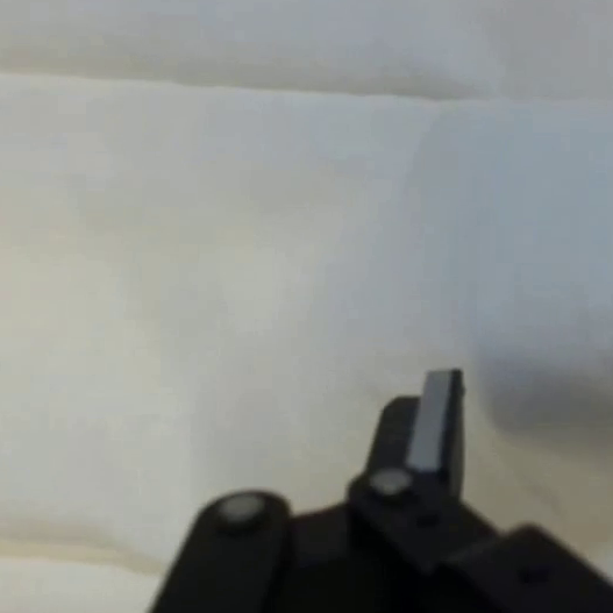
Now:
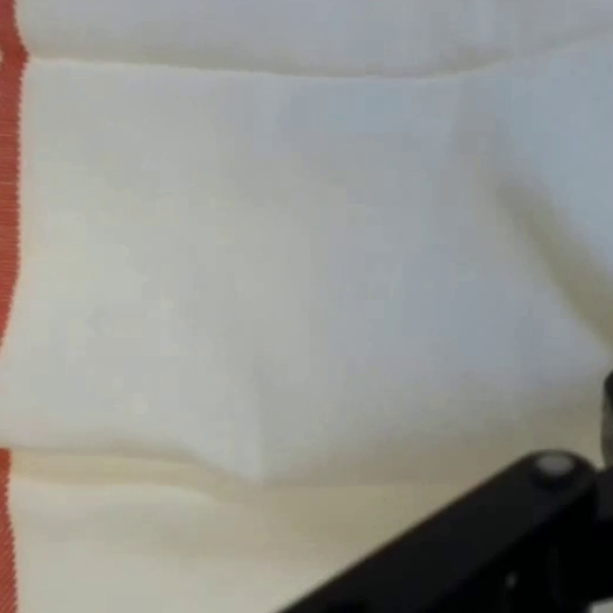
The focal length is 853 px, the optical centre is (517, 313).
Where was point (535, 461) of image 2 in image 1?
on the gripper
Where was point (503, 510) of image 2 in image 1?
on the gripper
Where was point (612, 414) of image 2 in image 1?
moved
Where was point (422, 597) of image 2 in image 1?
on the gripper
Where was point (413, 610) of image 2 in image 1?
on the gripper
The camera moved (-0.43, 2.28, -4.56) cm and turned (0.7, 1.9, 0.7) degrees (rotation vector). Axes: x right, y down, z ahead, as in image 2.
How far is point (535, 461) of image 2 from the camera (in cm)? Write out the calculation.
Same point in image 1: it moves with the camera, so can't triangulate
Depth ≈ 12.1 cm
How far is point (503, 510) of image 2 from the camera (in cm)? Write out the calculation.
Same point in image 1: it moves with the camera, so can't triangulate
Depth ≈ 11.0 cm
